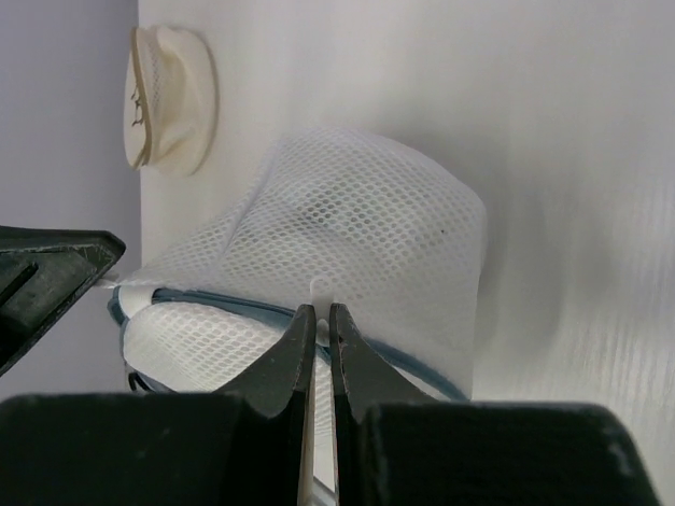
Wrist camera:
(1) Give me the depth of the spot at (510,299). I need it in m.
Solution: About 0.232 m.
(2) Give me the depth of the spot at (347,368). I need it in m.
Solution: About 0.090 m.
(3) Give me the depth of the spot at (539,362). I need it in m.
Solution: About 0.223 m.
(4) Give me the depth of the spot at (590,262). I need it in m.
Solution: About 0.203 m.
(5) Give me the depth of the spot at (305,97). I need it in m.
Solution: About 0.343 m.
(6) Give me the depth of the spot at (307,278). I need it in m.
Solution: About 0.174 m.
